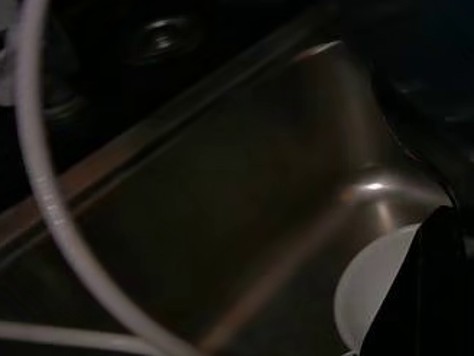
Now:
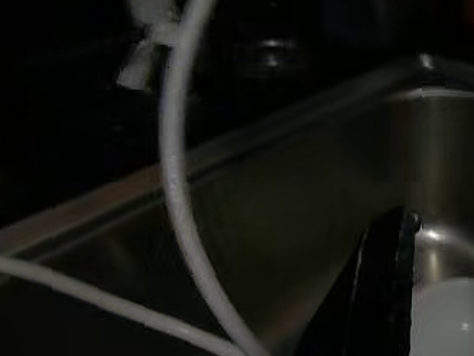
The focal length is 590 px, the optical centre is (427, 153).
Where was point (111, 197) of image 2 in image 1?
[8, 225]
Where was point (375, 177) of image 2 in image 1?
[301, 141]
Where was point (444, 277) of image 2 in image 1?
[398, 225]
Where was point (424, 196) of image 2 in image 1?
[358, 149]
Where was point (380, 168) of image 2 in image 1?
[305, 131]
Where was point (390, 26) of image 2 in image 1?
out of view
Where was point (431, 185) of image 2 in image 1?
[364, 137]
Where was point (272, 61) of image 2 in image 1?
[163, 43]
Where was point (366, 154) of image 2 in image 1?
[286, 120]
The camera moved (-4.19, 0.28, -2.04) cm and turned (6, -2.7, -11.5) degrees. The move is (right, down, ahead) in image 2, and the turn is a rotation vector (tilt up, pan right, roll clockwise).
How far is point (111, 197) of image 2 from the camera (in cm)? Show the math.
Same point in image 1: (8, 225)
Lens distortion: too large to triangulate
Depth by eye: about 40.4 cm
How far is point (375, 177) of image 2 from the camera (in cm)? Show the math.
Same point in image 1: (301, 141)
Lens distortion: small
Corrected for the turn = (301, 141) rotated by (-6, 2.7, 11.5) degrees = (328, 180)
Disparity in x = 328 - 375 = -47 px
Pixels from centre = 328 - 427 = -99 px
Depth = (focal length * move right - pixels from centre * move ahead) / disparity = (590 * (-4.19) - (-99) * (-2.04)) / (-47) = (-2472.1 - 201.96) / (-47) = -2674.06 / (-47) = 56.9 cm
